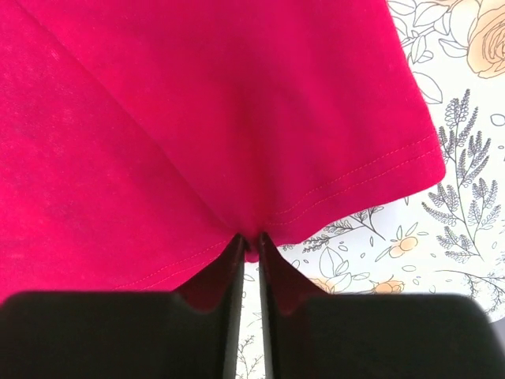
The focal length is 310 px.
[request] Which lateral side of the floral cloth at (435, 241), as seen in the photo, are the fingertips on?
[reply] left
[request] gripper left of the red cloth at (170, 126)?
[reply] No
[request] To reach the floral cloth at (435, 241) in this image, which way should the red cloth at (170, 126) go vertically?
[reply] down
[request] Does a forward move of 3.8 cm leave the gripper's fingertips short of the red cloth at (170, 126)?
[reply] No
